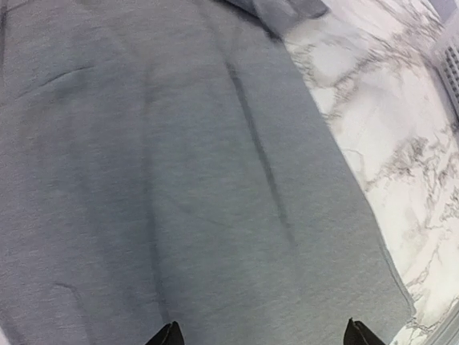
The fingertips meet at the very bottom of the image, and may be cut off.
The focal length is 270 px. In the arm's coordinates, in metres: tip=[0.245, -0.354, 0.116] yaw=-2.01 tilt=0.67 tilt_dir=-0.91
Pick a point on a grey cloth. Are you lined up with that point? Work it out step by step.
Grey cloth: pixel (179, 186)
Where the gripper would land if lowered straight down: (218, 292)
Gap right in the picture ≈ -0.028 m
Gap up in the picture ≈ 0.076 m
Picture right, in the arm's axes = (cos(yaw), sin(yaw)) = (cos(-2.01), sin(-2.01)) = (-0.425, -0.905)
Picture up, in the arm's axes = (-sin(yaw), cos(yaw)) = (0.905, -0.425)
Move = gap right × picture right + gap up × picture up = -0.028 × (-0.425, -0.905) + 0.076 × (0.905, -0.425) = (0.081, -0.007) m
Target = tip + move = (0.245, -0.354) + (0.081, -0.007) = (0.326, -0.361) m
Distance to move = √(0.081² + (-0.007)²) = 0.081 m
Lined up (within 0.02 m)? 0.081 ≥ 0.02, so no
